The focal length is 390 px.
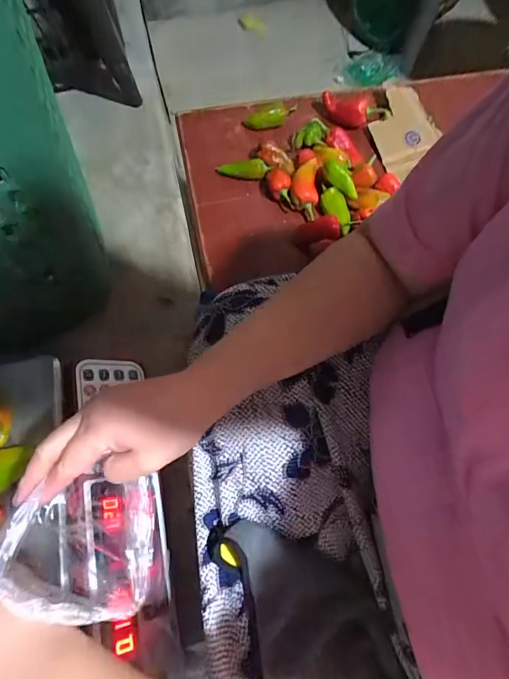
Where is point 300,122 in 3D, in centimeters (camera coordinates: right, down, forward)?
(8.4, -39.8, 72.2)

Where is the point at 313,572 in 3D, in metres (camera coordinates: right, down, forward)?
(0.054, 0.212, 0.358)

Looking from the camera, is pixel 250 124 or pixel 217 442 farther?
pixel 250 124

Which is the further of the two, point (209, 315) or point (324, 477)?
point (209, 315)

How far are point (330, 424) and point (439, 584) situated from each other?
141 mm

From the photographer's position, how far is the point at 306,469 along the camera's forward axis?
36.4 cm

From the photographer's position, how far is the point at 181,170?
1271mm

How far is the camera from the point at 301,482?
1.185 ft

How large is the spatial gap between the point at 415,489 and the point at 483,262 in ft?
0.536

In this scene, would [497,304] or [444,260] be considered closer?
[497,304]

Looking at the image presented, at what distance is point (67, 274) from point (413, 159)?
1.925 ft

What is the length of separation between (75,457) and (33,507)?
0.044m

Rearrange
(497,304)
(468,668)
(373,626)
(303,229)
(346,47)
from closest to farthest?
(497,304), (468,668), (373,626), (303,229), (346,47)

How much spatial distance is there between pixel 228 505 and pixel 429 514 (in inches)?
6.67

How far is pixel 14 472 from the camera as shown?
36.5 cm

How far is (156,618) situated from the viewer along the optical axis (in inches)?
13.94

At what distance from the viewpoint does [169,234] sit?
0.611 meters

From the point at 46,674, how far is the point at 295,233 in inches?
21.72

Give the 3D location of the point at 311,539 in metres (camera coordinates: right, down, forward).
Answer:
(0.053, 0.185, 0.364)

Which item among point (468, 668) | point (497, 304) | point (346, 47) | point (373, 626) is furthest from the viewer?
point (346, 47)

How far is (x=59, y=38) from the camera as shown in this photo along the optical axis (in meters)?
0.688

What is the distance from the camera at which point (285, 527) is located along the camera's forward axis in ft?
1.161

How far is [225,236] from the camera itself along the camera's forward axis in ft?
2.258
